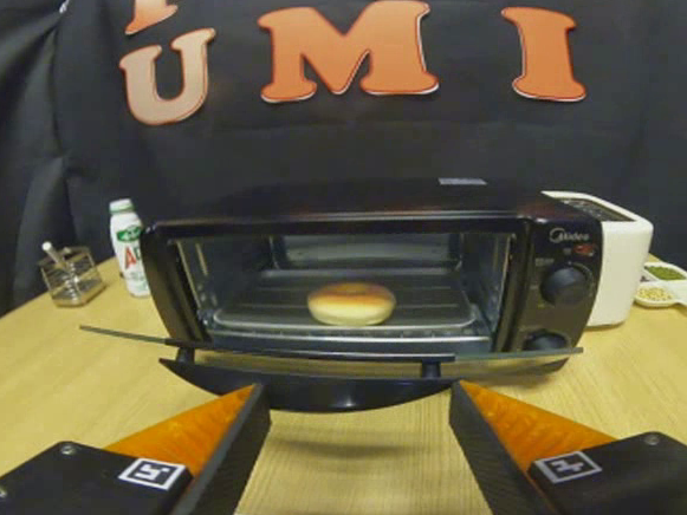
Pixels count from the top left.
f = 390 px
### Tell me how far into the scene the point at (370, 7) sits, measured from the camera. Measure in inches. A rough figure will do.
27 in.

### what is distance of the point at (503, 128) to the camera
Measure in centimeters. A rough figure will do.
75 cm.

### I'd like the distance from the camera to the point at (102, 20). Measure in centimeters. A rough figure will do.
76 cm.

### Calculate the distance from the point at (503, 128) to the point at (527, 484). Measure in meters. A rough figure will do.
0.84 m.

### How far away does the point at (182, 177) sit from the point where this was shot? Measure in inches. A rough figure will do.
37 in.

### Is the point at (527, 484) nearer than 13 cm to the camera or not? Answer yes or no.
Yes.

